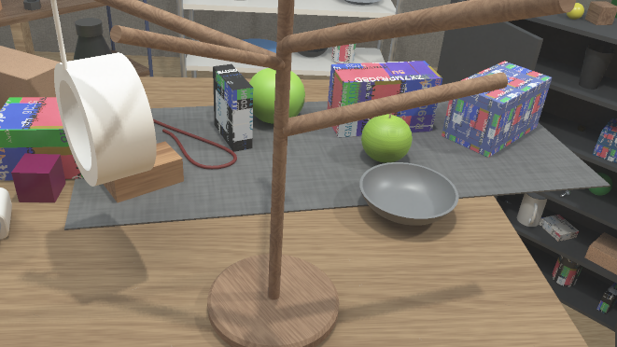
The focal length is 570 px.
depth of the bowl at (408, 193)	65 centimetres
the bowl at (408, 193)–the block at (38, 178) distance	40 centimetres
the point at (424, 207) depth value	63 centimetres
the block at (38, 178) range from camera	59 centimetres
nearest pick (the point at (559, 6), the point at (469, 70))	the point at (559, 6)
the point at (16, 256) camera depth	53 centimetres
